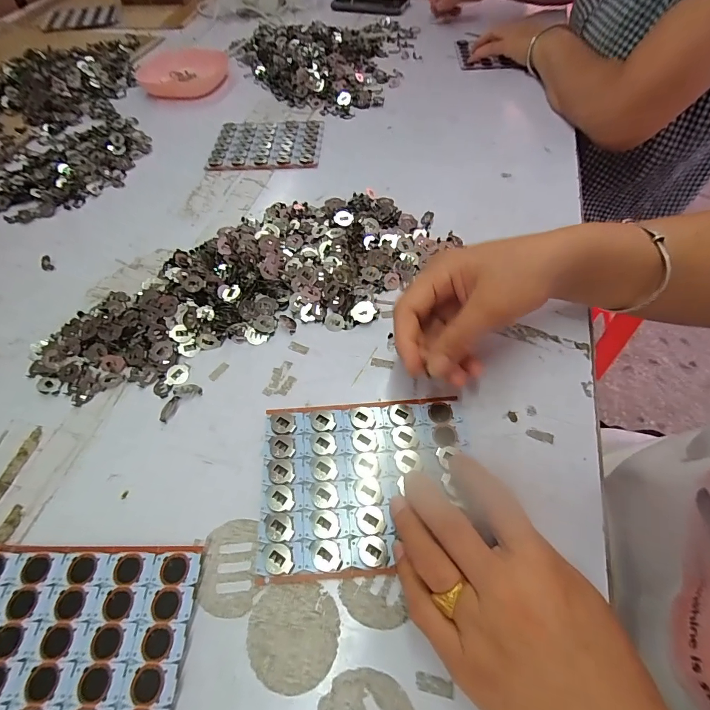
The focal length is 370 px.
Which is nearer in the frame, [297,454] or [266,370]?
[297,454]

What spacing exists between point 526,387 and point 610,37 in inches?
21.06

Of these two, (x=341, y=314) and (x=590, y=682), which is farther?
(x=341, y=314)

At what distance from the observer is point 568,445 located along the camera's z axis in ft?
0.89

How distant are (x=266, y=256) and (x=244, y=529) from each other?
0.812 ft

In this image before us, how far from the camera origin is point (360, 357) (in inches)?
12.75

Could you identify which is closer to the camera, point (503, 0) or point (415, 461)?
point (415, 461)

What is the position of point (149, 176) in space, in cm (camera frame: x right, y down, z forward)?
(-27.4, -23.8, 49.9)

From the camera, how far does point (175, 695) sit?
0.666 feet

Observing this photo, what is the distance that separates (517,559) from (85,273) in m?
0.47

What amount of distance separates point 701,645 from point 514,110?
2.017 ft

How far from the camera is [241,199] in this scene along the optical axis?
45.6 centimetres

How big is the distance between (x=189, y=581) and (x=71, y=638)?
2.79 inches

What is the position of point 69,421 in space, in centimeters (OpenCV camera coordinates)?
(-23.2, 5.4, 30.5)

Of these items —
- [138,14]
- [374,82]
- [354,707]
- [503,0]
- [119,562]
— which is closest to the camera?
[354,707]

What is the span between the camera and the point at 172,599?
0.23 m

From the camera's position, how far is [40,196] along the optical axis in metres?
0.47

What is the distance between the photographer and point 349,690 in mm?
205

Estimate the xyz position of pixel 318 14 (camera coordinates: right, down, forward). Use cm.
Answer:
(-8.1, -76.5, 84.0)

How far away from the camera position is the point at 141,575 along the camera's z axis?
0.23m

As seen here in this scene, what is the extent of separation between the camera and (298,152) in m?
0.50

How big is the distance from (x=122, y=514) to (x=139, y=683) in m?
0.10

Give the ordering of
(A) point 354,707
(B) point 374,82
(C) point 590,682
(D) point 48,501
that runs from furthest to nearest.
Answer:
(B) point 374,82, (D) point 48,501, (A) point 354,707, (C) point 590,682
